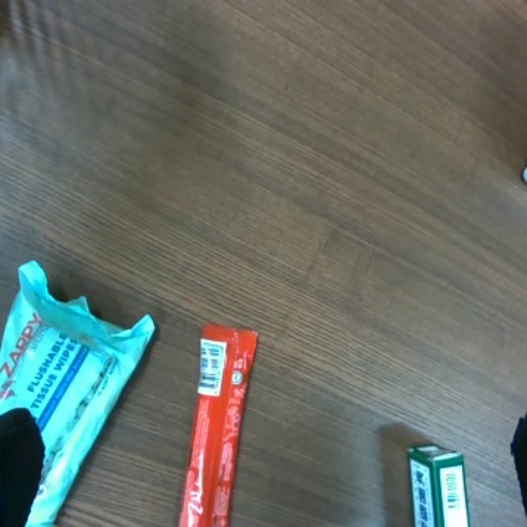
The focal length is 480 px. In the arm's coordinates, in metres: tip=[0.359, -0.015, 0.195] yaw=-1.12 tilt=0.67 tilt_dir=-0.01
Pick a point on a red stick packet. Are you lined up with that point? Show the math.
Red stick packet: pixel (228, 345)
Spot straight below the gripper: (165, 363)
Gap right in the image ≈ 0.037 m
Gap up in the image ≈ 0.012 m
Image right, in the arm's axes = (cos(yaw), sin(yaw)) = (cos(-1.12), sin(-1.12)) = (0.436, -0.900)
Image up, in the arm's axes = (-sin(yaw), cos(yaw)) = (0.900, 0.436)
Move = gap right × image right + gap up × image up = 0.037 × (0.436, -0.900) + 0.012 × (0.900, 0.436) = (0.027, -0.028) m
Target = tip + move = (0.359, -0.015) + (0.027, -0.028) = (0.386, -0.043) m
Distance to move = √(0.027² + (-0.028)²) = 0.039 m
Lined up (within 0.02 m)? 0.039 ≥ 0.02, so no
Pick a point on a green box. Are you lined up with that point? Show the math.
Green box: pixel (437, 470)
Spot straight below the gripper: (165, 363)
Gap right in the image ≈ 0.173 m
Gap up in the image ≈ -0.068 m
Image right, in the arm's axes = (cos(yaw), sin(yaw)) = (cos(-1.12), sin(-1.12)) = (0.436, -0.900)
Image up, in the arm's axes = (-sin(yaw), cos(yaw)) = (0.900, 0.436)
Move = gap right × image right + gap up × image up = 0.173 × (0.436, -0.900) + (-0.068) × (0.900, 0.436) = (0.014, -0.185) m
Target = tip + move = (0.359, -0.015) + (0.014, -0.185) = (0.373, -0.200) m
Distance to move = √(0.014² + (-0.185)²) = 0.186 m
Lined up (within 0.02 m)? 0.186 ≥ 0.02, so no
